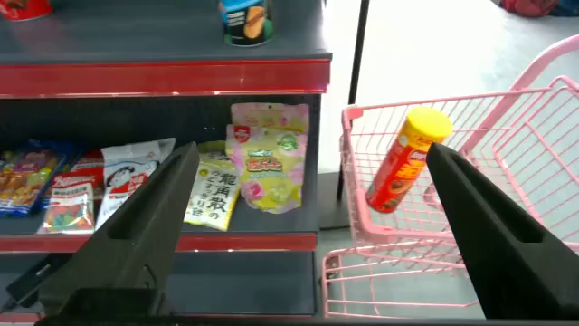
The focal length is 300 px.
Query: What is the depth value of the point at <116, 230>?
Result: The camera is 7.8 centimeters from the point at <116, 230>.
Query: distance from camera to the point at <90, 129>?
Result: Approximately 81.8 centimeters.
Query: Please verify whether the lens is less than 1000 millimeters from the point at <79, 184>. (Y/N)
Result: Y
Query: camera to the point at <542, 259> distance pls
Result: That's 6.8 centimeters.
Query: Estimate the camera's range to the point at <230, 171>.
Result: It's about 75.3 centimeters away.
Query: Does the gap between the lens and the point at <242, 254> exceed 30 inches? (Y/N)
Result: Y
